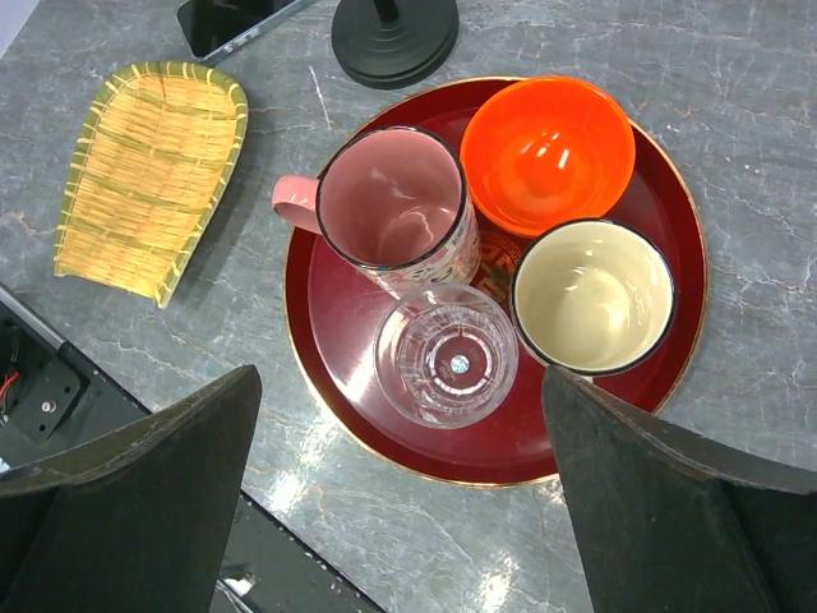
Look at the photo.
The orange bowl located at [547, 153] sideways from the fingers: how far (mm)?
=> 102 mm to the right.
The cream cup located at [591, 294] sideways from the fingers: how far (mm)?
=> 133 mm to the right.
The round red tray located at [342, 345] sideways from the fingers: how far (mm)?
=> 47 mm to the left.
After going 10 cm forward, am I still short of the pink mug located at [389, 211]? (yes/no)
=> Yes.
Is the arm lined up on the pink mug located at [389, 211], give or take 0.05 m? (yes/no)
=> No.
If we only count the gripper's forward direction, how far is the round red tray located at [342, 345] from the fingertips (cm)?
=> 15.2 cm.
